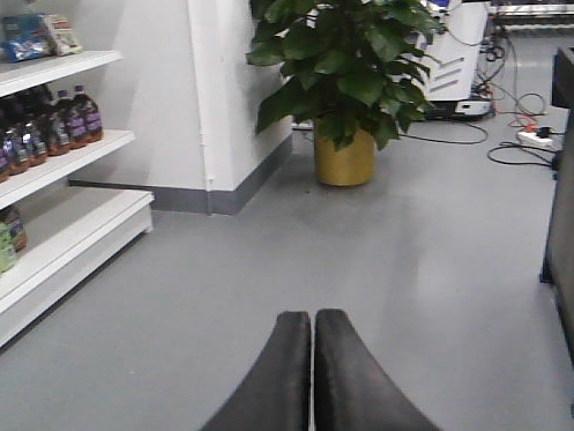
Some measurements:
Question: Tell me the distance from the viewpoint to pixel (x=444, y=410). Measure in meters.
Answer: 1.439 meters.

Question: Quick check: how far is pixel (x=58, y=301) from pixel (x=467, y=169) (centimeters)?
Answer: 211.2 centimeters.

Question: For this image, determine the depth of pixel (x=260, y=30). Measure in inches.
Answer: 101.6 inches.

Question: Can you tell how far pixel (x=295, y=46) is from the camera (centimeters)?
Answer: 237.2 centimeters.

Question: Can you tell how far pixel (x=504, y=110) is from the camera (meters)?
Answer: 4.060 meters.

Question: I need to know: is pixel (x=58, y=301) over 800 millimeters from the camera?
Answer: Yes.

